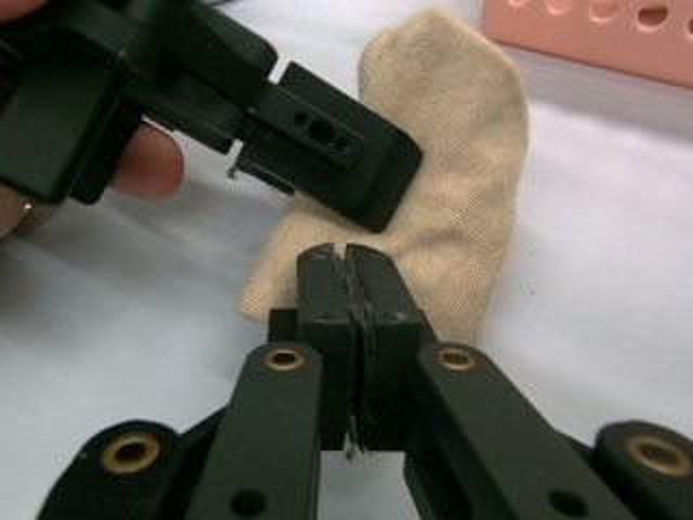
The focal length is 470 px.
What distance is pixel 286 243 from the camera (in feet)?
0.329

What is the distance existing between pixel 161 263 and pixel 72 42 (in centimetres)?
7.3

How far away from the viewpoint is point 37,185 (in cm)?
8.7

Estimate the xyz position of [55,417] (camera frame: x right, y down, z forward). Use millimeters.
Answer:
(-74, 40, 112)

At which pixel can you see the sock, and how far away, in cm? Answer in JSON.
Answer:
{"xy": [462, 163], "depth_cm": 11.5}

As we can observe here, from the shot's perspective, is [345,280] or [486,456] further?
[345,280]

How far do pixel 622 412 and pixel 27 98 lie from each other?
14.1cm

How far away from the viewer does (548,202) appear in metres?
0.151

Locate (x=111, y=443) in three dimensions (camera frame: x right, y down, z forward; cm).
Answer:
(-2.8, 2.2, 5.3)

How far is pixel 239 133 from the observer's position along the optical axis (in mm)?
100

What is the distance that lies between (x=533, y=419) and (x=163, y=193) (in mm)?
106

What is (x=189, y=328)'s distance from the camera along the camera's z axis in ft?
0.417

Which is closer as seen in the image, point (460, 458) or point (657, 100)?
point (460, 458)

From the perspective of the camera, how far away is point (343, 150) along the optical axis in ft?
0.345

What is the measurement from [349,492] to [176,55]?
9.5cm

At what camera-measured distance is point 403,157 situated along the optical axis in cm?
11.2

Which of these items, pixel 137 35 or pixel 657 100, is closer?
pixel 137 35

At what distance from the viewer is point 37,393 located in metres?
0.116
